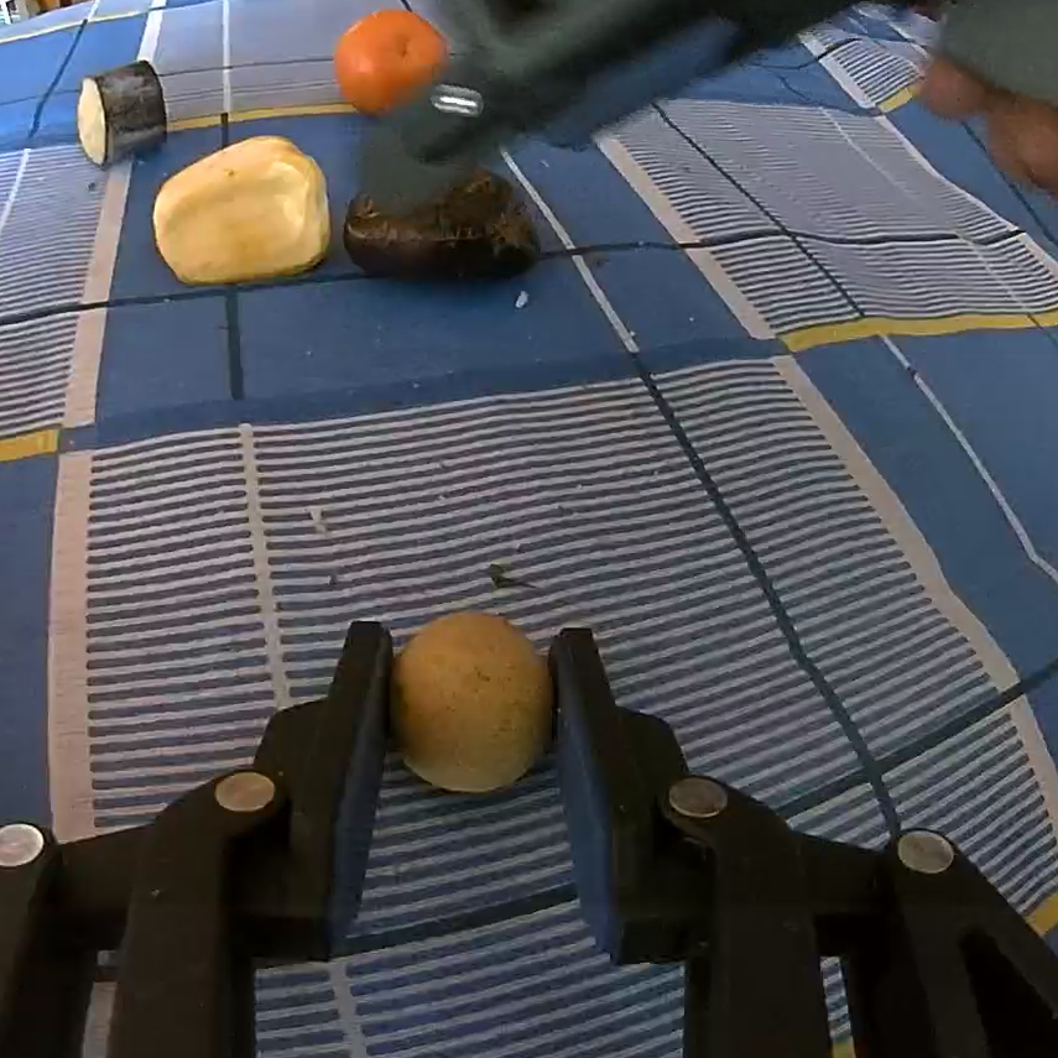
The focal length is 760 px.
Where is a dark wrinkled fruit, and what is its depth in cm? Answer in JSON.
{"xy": [474, 233], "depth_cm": 18.4}
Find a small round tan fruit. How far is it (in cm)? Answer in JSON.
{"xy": [468, 684], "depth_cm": 10.4}
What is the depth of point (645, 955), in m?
0.063
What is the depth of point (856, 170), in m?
0.277
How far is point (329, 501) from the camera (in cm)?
14.8
